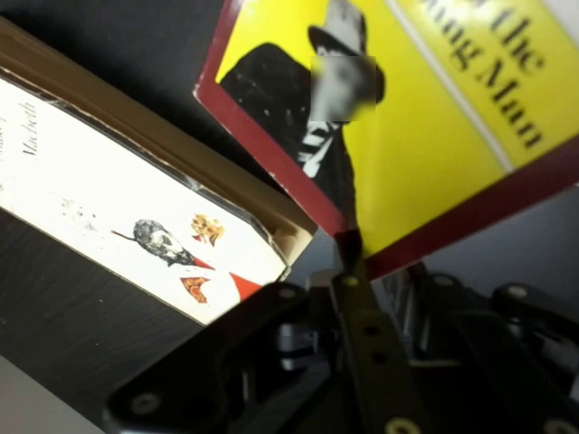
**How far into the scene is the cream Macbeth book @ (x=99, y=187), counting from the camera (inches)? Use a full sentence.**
The camera sees the cream Macbeth book @ (x=99, y=187) at a depth of 8.5 inches.

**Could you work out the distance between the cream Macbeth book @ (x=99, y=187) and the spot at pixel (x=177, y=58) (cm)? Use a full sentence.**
The spot at pixel (x=177, y=58) lies at a distance from the cream Macbeth book @ (x=99, y=187) of about 7.5 centimeters.

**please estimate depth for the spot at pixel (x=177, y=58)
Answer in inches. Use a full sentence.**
The spot at pixel (x=177, y=58) lies at roughly 7.5 inches from the camera.

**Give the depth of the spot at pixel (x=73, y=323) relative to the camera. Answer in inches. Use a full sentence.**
The spot at pixel (x=73, y=323) sits 13.1 inches from the camera.

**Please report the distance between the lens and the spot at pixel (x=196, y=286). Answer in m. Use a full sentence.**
The spot at pixel (x=196, y=286) sits 0.242 meters from the camera.

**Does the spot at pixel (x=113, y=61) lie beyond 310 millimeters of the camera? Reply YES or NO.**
NO

